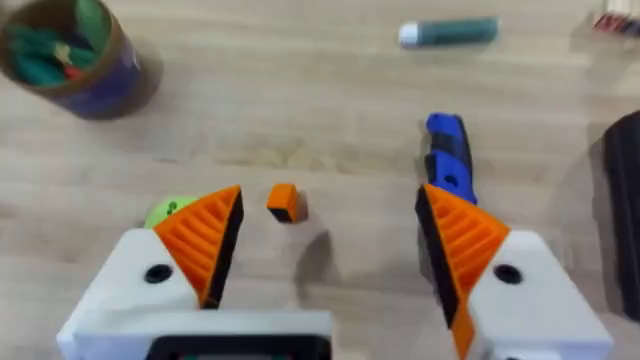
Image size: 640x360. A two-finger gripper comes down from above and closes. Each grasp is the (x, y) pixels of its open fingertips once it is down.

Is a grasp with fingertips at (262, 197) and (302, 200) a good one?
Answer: Yes

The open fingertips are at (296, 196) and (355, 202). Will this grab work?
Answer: No

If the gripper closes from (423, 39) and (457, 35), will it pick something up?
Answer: No

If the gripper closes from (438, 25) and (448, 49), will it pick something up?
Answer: Yes

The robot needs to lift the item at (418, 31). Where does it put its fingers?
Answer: [[470, 56], [473, 16]]

